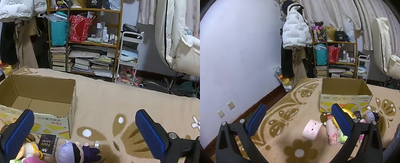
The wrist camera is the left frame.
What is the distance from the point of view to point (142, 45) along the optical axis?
1.283 meters

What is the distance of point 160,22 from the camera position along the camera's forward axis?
2.269 ft

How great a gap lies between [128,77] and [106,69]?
26.0cm

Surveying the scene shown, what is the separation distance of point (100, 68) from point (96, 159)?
40.29 inches

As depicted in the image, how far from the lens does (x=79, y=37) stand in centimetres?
104.0

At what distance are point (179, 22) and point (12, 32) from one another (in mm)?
1311

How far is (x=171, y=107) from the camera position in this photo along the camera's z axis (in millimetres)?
453

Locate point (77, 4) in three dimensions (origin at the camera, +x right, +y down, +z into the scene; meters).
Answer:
(-0.186, -0.706, 0.923)

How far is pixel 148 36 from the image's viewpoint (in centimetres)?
120.4

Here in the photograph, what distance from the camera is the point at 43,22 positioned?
1082mm

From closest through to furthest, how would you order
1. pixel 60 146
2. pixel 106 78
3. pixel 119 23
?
1. pixel 60 146
2. pixel 119 23
3. pixel 106 78

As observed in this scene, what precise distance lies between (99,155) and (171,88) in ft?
3.539

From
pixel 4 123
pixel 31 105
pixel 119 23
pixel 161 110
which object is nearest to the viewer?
pixel 4 123

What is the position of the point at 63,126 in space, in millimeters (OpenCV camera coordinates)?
(-83, 107, 261)

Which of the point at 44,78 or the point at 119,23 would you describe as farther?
the point at 119,23

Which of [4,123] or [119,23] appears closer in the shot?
[4,123]

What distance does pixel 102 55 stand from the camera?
118.8 cm

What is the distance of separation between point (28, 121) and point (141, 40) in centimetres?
102.3

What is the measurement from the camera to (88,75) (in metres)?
1.272

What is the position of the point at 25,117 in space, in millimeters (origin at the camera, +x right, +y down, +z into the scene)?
(-60, 31, 81)

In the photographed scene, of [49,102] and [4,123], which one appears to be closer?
[4,123]

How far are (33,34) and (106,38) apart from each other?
0.738 m

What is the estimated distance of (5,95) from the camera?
0.999 ft
